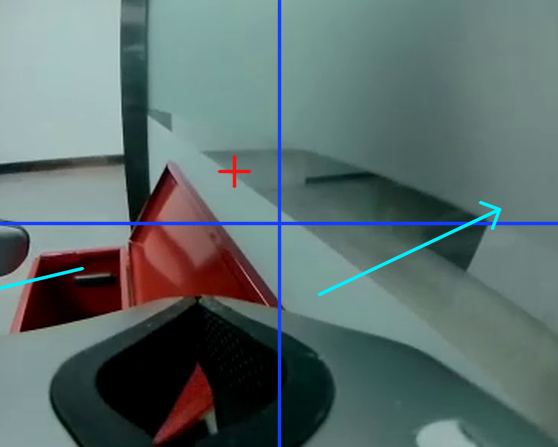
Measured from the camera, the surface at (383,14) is 0.10 metres away.
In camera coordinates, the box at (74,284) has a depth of 0.33 metres.
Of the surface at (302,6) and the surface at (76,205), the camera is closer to the surface at (302,6).
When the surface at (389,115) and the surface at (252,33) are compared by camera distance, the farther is the surface at (252,33).
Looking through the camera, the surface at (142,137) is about 0.81 metres away.
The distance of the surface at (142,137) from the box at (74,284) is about 0.72 metres.
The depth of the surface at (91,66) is 1.66 metres.
